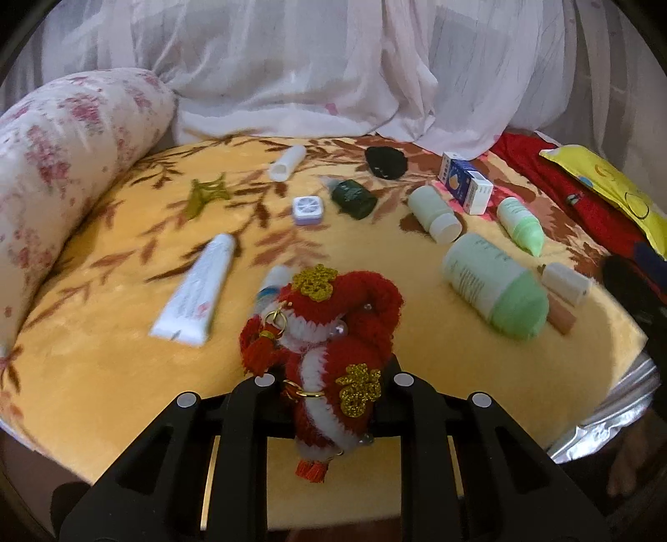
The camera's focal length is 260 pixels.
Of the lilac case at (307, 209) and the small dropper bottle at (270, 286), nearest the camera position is the small dropper bottle.
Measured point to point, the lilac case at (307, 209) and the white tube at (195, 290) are 15.1 cm apart.
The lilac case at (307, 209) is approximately 3.4 cm in width.
